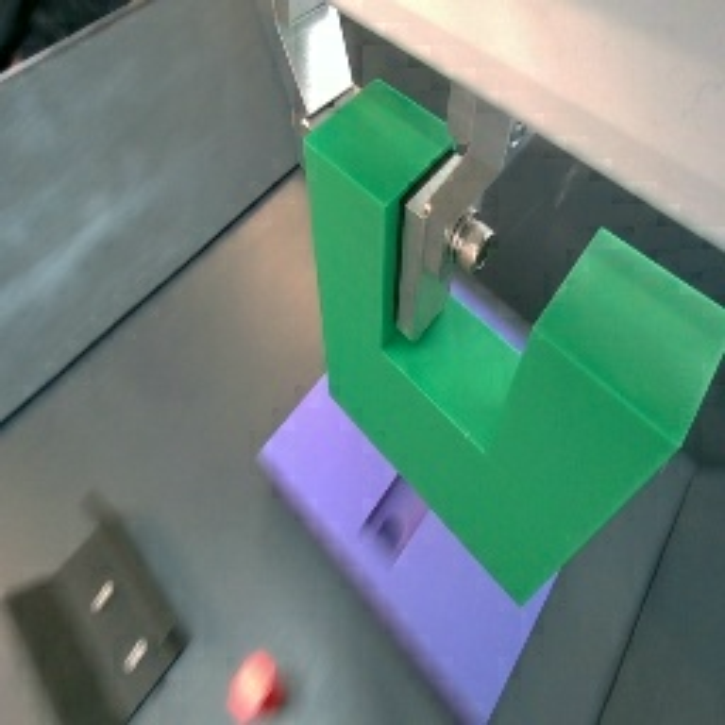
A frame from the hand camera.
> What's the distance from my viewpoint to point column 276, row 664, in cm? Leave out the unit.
36.1
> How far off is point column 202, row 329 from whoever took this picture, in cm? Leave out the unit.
50.0
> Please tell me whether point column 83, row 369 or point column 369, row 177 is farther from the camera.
point column 83, row 369
